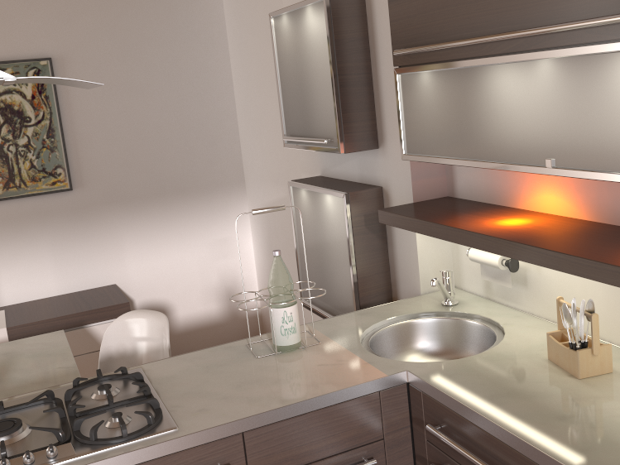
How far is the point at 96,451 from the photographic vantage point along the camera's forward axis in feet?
5.89

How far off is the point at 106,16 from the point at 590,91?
3.58 metres

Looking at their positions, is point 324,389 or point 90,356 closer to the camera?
point 324,389

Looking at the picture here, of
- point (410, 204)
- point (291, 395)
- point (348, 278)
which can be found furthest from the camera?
point (348, 278)

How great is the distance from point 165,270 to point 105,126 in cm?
100

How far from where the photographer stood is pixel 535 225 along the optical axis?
2.10 m

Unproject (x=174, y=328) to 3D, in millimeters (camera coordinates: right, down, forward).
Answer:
(-899, 632, 4926)

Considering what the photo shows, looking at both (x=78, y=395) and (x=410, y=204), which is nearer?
(x=78, y=395)

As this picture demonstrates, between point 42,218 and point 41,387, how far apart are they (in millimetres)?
2048

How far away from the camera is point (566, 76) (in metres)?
1.64

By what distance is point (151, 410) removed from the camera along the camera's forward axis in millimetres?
1987

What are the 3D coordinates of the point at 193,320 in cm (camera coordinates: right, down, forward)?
(-78, 59, 497)

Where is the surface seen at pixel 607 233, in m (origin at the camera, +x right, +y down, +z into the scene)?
(0.78, 0.00, 1.91)

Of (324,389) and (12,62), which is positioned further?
(12,62)

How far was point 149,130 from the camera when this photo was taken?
4670mm

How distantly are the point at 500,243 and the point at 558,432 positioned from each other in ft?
1.79

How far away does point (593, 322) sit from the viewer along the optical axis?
1.86 metres

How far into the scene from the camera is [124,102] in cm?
459

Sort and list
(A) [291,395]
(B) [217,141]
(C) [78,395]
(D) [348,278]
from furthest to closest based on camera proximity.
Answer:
(B) [217,141]
(D) [348,278]
(C) [78,395]
(A) [291,395]

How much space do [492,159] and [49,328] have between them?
2958 mm

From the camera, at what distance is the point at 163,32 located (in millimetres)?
4617

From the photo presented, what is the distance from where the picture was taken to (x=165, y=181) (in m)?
4.76

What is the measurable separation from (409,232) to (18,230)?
272 cm
